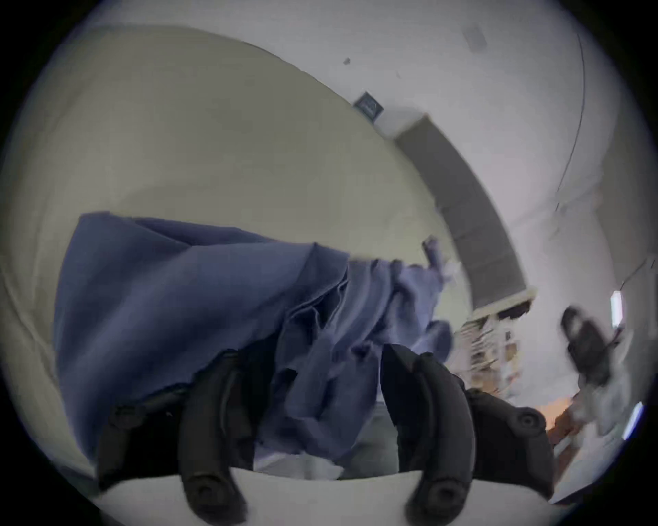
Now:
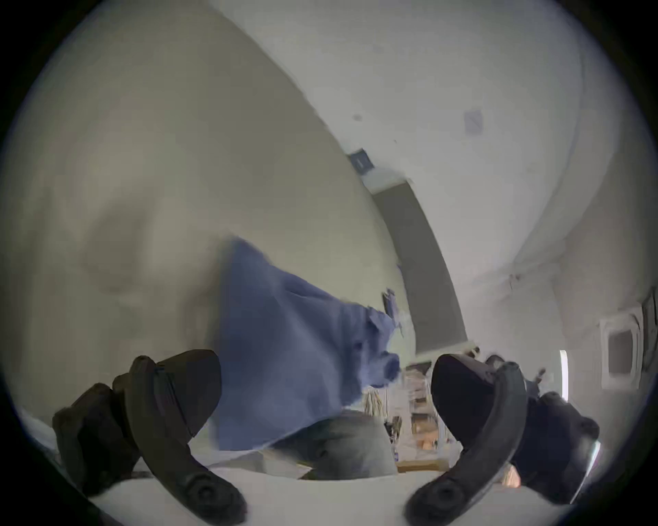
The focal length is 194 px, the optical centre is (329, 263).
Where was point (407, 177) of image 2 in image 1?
[425, 112]
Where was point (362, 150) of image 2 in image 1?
[366, 94]
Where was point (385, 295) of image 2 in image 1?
[426, 244]
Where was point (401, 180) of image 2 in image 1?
[420, 117]
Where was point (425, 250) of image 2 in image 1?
[464, 187]
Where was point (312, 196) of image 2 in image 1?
[287, 132]
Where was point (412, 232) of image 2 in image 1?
[445, 169]
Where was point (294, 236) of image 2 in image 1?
[248, 176]
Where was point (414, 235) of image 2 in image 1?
[448, 172]
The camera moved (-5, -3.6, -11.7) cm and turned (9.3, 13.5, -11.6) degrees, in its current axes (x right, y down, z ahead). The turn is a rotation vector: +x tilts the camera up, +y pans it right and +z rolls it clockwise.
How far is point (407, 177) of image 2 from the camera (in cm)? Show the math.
Match in image 1: (425, 112)
Lens distortion: too large to triangulate
Depth by eye ≈ 135.2 cm
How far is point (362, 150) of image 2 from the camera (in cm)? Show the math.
Match in image 1: (366, 94)
Lens distortion: too large to triangulate
Depth by eye ≈ 112.5 cm
